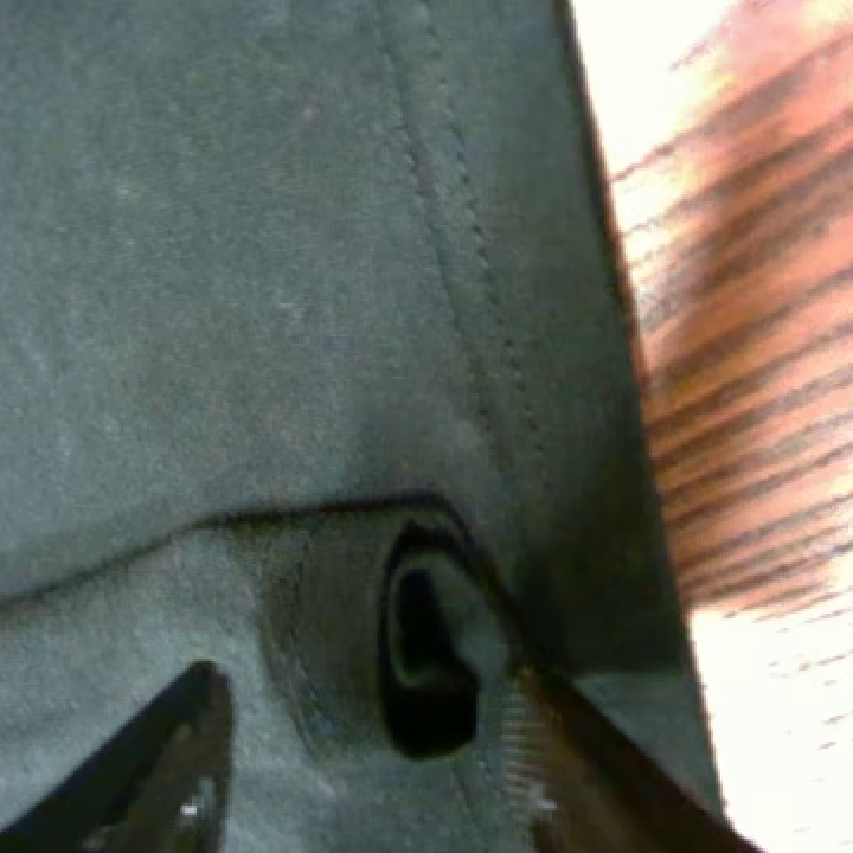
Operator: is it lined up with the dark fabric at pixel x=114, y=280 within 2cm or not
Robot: No
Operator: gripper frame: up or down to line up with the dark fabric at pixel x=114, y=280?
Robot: Up
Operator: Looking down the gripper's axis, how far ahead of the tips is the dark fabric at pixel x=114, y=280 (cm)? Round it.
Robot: About 3cm
